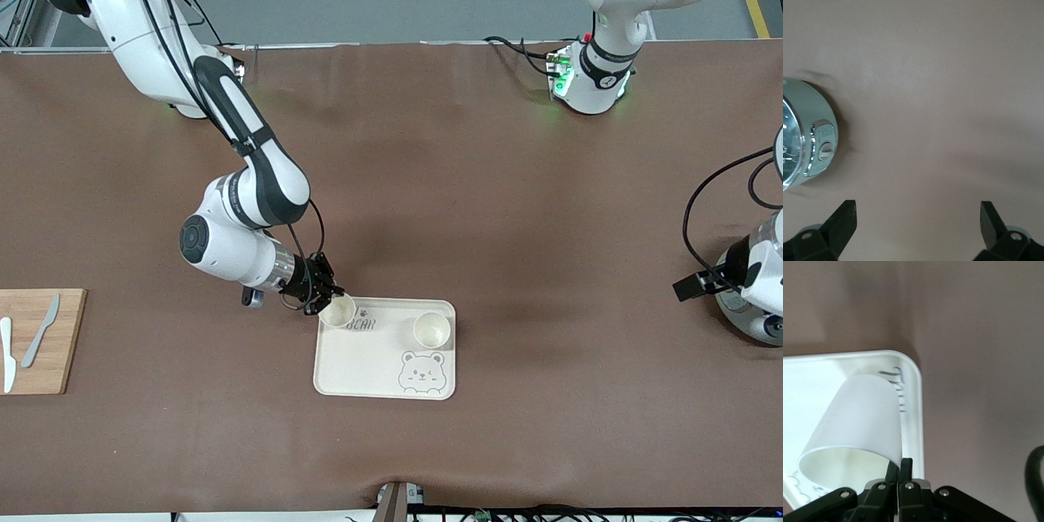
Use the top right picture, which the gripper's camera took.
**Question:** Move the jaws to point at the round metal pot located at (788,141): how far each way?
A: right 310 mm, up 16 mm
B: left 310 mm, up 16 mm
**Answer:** B: left 310 mm, up 16 mm

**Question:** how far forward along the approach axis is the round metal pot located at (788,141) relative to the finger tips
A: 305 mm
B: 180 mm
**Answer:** A: 305 mm

